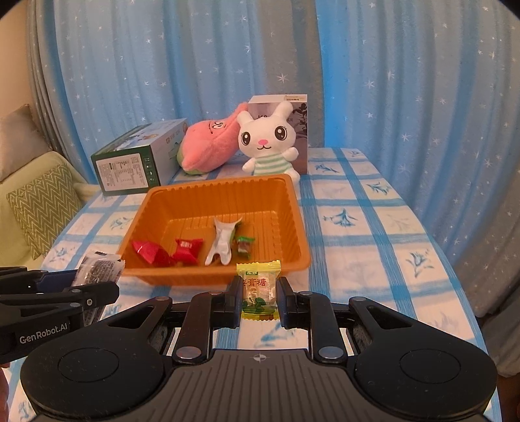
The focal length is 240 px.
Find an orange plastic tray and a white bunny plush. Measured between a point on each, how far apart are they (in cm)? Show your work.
Orange plastic tray: at (175, 211), depth: about 45.5 cm
White bunny plush: at (266, 140), depth: about 46.5 cm
Offset in the image plane: about 22.7 cm
Depth offset = 46.5 - 45.5 = 1.0 cm
Straight-line distance = sqrt(offset in the image plane^2 + depth offset^2) = sqrt(22.7^2 + 1.0^2) = 22.7 cm
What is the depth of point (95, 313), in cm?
13.3
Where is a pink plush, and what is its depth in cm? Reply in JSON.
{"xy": [208, 144], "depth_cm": 55.7}
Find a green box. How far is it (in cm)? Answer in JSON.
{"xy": [138, 161], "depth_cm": 52.0}
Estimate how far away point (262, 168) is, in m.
0.493
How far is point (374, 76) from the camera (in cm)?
55.6
